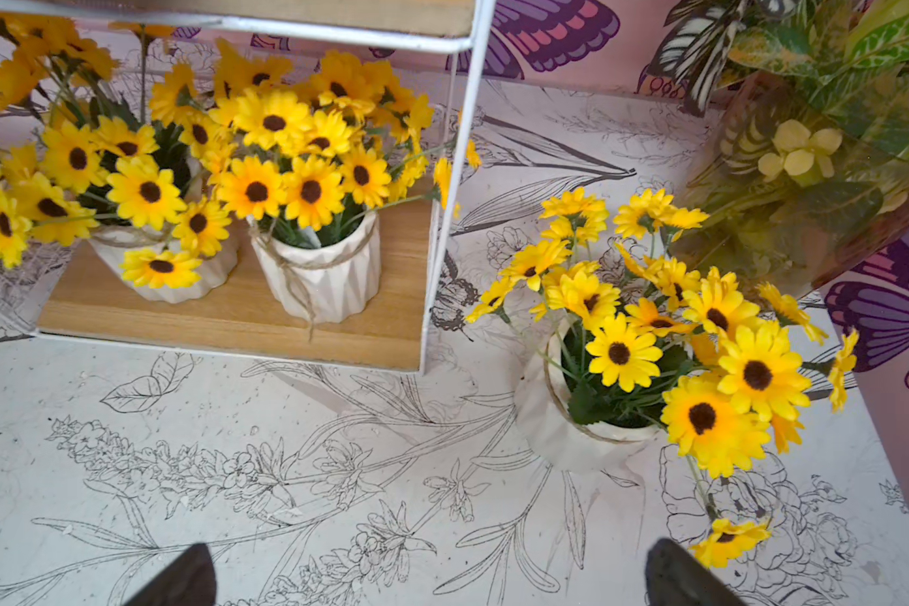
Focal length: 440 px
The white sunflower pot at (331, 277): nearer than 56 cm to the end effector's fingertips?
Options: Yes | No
Yes

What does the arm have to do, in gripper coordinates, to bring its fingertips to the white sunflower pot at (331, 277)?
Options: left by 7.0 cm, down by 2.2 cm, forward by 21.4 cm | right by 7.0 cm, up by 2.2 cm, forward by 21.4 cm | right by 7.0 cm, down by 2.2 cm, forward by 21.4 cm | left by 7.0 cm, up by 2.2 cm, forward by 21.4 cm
left by 7.0 cm, down by 2.2 cm, forward by 21.4 cm

